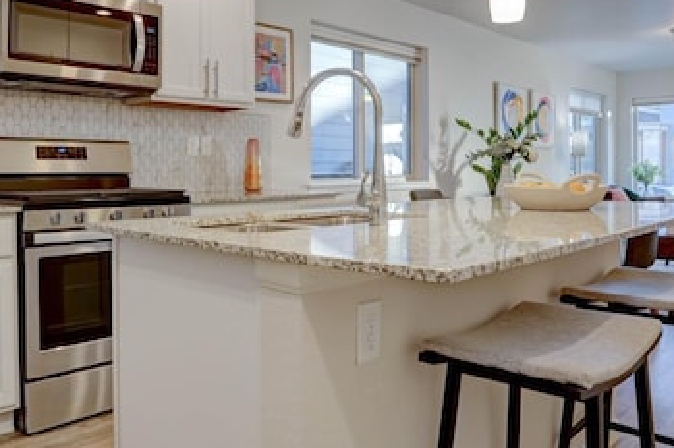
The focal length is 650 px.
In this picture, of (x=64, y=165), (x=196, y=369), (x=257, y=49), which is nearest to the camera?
(x=196, y=369)

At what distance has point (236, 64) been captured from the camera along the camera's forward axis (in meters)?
3.36

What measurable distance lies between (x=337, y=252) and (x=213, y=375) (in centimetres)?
44

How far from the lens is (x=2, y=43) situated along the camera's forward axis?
245cm

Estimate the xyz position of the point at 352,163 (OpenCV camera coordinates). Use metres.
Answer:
(0.11, -0.46, 4.78)

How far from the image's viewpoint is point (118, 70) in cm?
285

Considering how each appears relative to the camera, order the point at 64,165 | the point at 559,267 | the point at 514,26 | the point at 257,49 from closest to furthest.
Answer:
the point at 559,267, the point at 64,165, the point at 257,49, the point at 514,26

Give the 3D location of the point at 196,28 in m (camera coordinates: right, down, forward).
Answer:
(-0.70, -0.98, 3.16)

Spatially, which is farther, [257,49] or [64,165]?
[257,49]

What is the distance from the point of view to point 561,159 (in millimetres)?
7405

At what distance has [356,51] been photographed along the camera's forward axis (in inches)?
186

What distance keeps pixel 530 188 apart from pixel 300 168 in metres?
2.17

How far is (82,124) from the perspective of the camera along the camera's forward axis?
10.2ft

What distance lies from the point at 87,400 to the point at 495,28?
4867 millimetres

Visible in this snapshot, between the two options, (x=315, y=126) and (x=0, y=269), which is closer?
(x=0, y=269)

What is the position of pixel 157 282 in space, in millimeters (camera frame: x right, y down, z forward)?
(-425, 136, 1547)

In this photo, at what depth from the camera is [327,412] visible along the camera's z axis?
1.27 m

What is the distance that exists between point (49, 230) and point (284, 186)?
1.80 meters

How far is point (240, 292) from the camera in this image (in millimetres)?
1311

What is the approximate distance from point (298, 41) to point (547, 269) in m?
2.58

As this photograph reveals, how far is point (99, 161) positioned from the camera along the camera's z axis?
3.14 m

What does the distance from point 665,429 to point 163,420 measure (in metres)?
1.99

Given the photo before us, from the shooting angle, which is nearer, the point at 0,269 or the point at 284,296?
the point at 284,296
